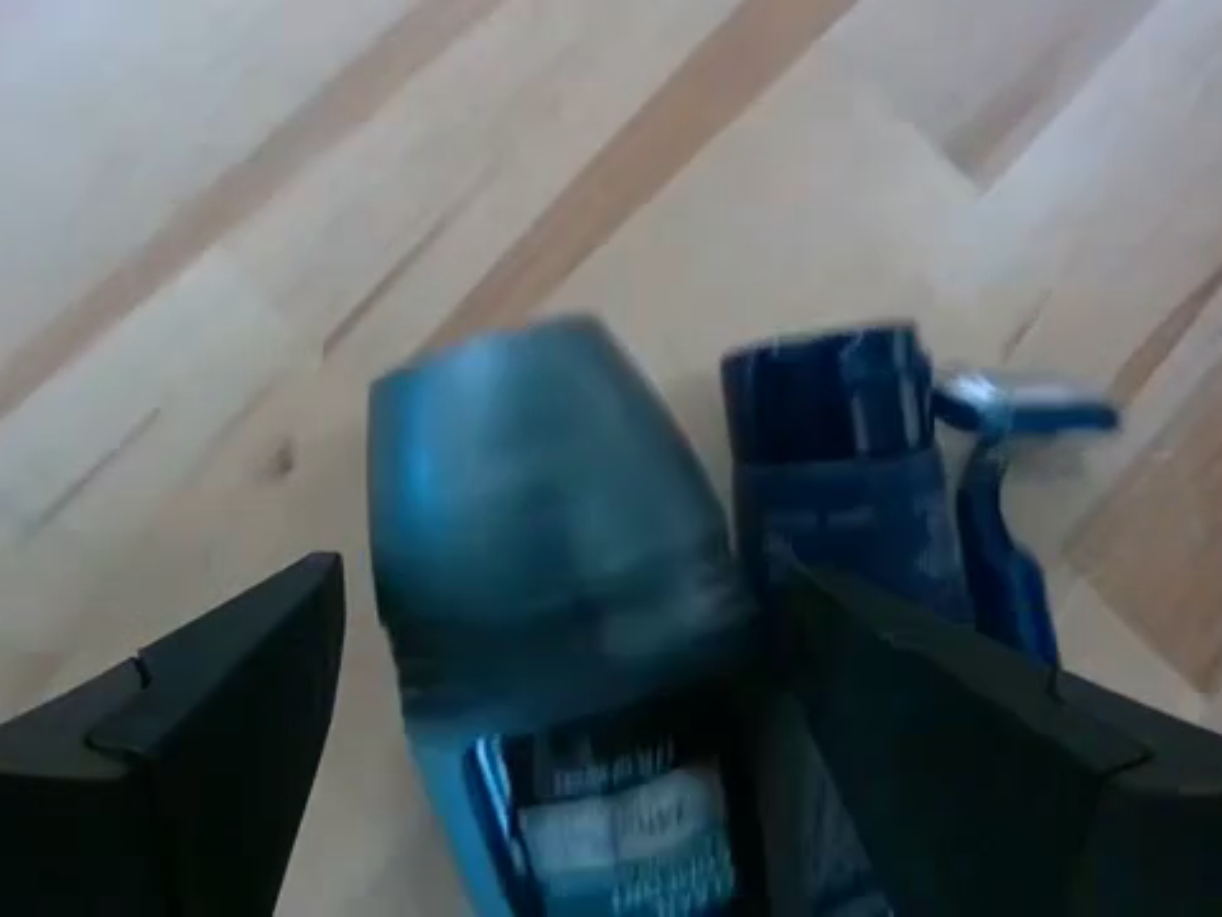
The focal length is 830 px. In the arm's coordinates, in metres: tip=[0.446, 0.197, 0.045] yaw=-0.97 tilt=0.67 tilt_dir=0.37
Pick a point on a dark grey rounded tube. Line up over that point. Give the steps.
Dark grey rounded tube: at (548, 599)
Spot straight below the gripper: (567, 608)
Gap right in the image ≈ -0.007 m
Gap up in the image ≈ -0.001 m
Image right, in the arm's axes = (cos(yaw), sin(yaw)) = (cos(-0.97), sin(-0.97)) = (0.565, -0.825)
Image up, in the arm's axes = (-sin(yaw), cos(yaw)) = (0.825, 0.565)
Move = gap right * image right + gap up * image up = -0.007 * (0.565, -0.825) + (-0.001) * (0.825, 0.565) = (-0.005, 0.005) m
Goal = tip + move = (0.446, 0.197) + (-0.005, 0.005) = (0.441, 0.202) m
Length of the move = sqrt((-0.005)^2 + 0.005^2) = 0.007 m
Lined up to begin with (within 0.02 m)? 0.007 < 0.02, so yes
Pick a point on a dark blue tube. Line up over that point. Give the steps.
Dark blue tube: at (831, 472)
Spot straight below the gripper: (567, 608)
Gap right in the image ≈ 0.035 m
Gap up in the image ≈ 0.018 m
Image right, in the arm's axes = (cos(yaw), sin(yaw)) = (cos(-0.97), sin(-0.97)) = (0.565, -0.825)
Image up, in the arm's axes = (-sin(yaw), cos(yaw)) = (0.825, 0.565)
Move = gap right * image right + gap up * image up = 0.035 * (0.565, -0.825) + 0.018 * (0.825, 0.565) = (0.035, -0.019) m
Goal = tip + move = (0.446, 0.197) + (0.035, -0.019) = (0.481, 0.178) m
Length of the move = sqrt(0.035^2 + (-0.019)^2) = 0.040 m
Lined up to begin with (within 0.02 m)? 0.040 >= 0.02, so no
